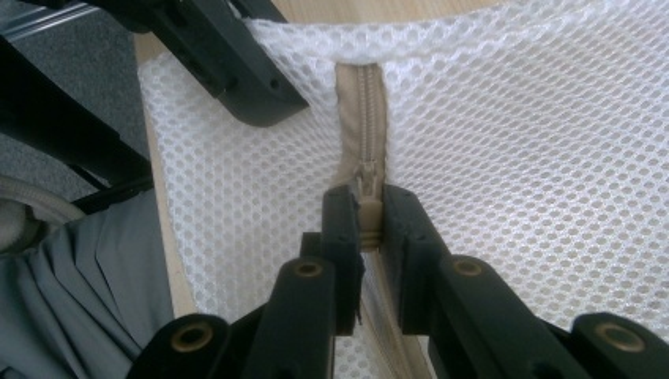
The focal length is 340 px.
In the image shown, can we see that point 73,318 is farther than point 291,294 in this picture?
Yes

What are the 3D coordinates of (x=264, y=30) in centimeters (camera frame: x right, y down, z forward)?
(-2.3, -5.3, 11.4)

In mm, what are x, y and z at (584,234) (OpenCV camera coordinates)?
(97, 17, 131)

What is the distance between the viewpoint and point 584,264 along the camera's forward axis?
4.44 inches

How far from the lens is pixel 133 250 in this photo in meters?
0.20

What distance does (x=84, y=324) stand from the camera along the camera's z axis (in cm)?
19.5

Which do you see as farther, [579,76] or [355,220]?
[579,76]

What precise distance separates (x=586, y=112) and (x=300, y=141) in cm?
11.4

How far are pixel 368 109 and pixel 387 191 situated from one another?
0.137 ft

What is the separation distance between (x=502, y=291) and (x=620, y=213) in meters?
0.09

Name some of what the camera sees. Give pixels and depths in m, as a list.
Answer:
- zip [363, 111]: 0.128 m

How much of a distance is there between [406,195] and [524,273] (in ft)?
0.18

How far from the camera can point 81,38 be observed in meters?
0.95

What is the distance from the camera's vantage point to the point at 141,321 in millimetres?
195

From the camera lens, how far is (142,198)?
244 mm

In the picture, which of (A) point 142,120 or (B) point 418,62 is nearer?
(B) point 418,62

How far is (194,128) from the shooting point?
124 millimetres

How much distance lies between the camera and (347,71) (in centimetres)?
13.0
